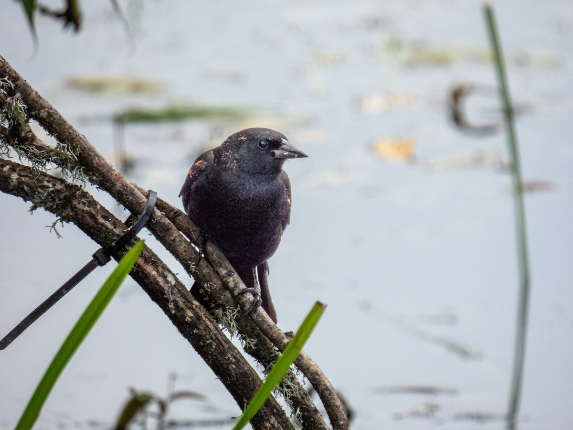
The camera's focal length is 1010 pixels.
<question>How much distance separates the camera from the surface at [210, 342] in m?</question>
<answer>0.70 metres.</answer>
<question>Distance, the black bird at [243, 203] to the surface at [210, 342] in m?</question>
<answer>0.13 metres.</answer>
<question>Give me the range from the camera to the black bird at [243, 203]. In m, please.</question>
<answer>0.78 metres.</answer>
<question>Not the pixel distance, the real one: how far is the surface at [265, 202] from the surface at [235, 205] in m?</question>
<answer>0.03 metres.</answer>
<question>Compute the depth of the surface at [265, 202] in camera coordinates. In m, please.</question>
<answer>0.79 metres.</answer>
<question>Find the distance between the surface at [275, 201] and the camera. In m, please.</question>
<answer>0.80 metres.</answer>
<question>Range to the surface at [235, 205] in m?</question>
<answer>0.78 metres.</answer>
